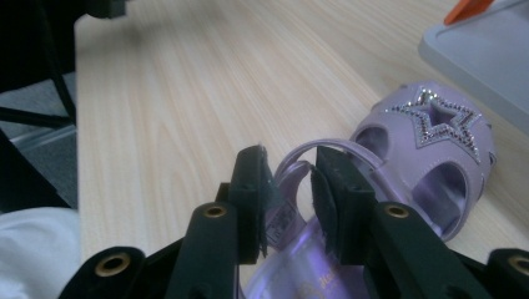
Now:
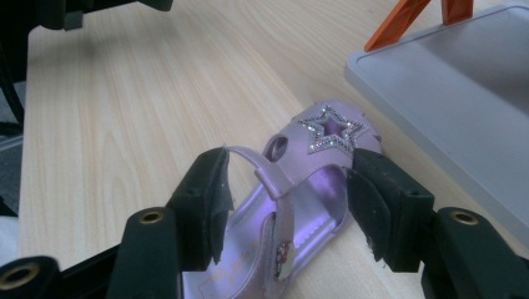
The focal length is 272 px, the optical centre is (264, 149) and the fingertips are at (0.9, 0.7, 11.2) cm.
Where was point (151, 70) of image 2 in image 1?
[200, 55]
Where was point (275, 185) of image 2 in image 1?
[395, 188]
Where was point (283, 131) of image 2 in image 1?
[374, 120]
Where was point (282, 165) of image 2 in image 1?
[392, 162]
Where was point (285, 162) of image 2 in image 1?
[393, 158]
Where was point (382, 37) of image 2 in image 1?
[467, 8]
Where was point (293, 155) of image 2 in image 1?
[400, 149]
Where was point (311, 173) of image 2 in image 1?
[427, 172]
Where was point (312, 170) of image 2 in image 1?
[427, 167]
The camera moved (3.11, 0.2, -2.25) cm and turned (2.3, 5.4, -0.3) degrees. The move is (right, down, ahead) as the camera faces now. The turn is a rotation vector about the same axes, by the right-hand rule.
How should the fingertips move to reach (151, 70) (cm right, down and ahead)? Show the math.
In image 1: (200, 55)
Lens distortion: small
With the camera's turn undone = (200, 55) rotated by (-2.3, -5.4, 0.3) degrees = (174, 64)
Parallax in x = 174 - 151 = 23 px
Pixels from centre = 174 - 264 = -90 px
Depth = (focal length · move right - pixels from centre · move ahead) / parallax = (272 · 3.11 - (-90) · (-2.25)) / 23 = (845.92 - 202.5) / 23 = 643.42 / 23 = 28.0 cm
Right of the camera = (x - centre x) · depth / focal length = (151 - 264) · 28.0 / 272 = -11.6 cm
Down from the camera = (y - centre y) · depth / focal length = (70 - 149) · 28.0 / 272 = -8.1 cm
From the fingertips = (right, down, depth) - fingertips = (-11.6, -8.1, 28.0) - (0.9, 0.7, 11.2) = (-12.5, -8.8, 16.8) cm
Between the fingers? no
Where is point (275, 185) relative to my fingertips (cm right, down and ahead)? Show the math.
In image 1: (395, 188)
Lens distortion: small
With the camera's turn undone = (395, 188) rotated by (-2.3, -5.4, 0.3) degrees = (365, 198)
Parallax in x = 365 - 275 = 90 px
Pixels from centre = 365 - 264 = 101 px
Depth = (focal length · move right - pixels from centre · move ahead) / parallax = (272 · 3.11 - 101 · (-2.25)) / 90 = (845.92 - (-227.25)) / 90 = 1073.17 / 90 = 11.9 cm
Right of the camera = (x - centre x) · depth / focal length = (275 - 264) · 11.9 / 272 = 0.5 cm
Down from the camera = (y - centre y) · depth / focal length = (185 - 149) · 11.9 / 272 = 1.6 cm
From the fingertips = (right, down, depth) - fingertips = (0.5, 1.6, 11.9) - (0.9, 0.7, 11.2) = (-0.4, 0.9, 0.7) cm
Between the fingers? maybe
